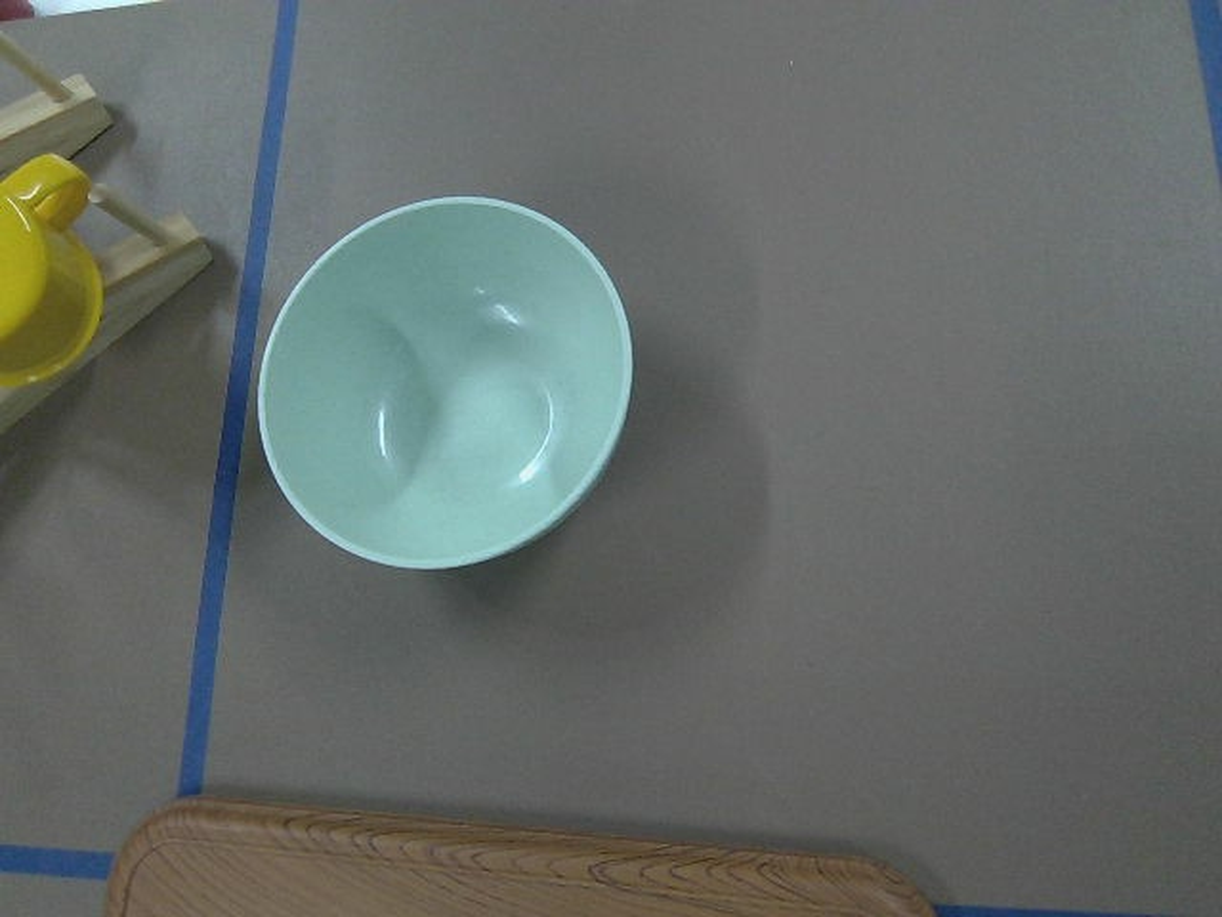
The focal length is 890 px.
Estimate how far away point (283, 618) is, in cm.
35.6
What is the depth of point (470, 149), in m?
0.396
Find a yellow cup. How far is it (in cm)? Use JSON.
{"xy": [48, 272], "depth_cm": 31.6}
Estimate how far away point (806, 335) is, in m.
0.348
